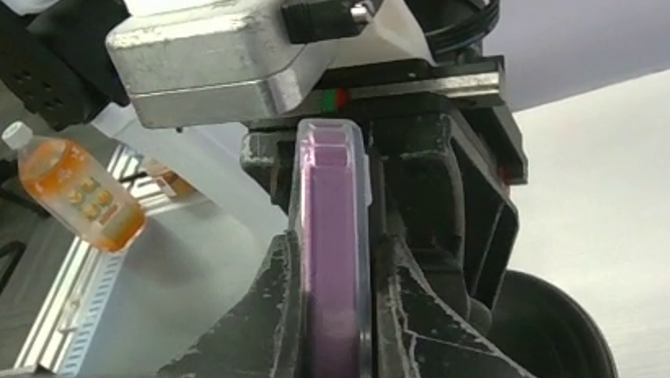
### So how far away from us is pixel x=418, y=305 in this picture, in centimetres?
~10.2cm

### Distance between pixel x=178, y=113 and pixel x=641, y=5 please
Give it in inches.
~25.7in

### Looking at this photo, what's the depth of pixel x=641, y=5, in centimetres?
~69.0cm

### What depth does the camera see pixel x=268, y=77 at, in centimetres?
~14.6cm

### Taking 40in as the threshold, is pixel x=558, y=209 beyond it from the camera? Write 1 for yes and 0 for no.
0

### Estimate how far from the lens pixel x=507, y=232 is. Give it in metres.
~0.257m

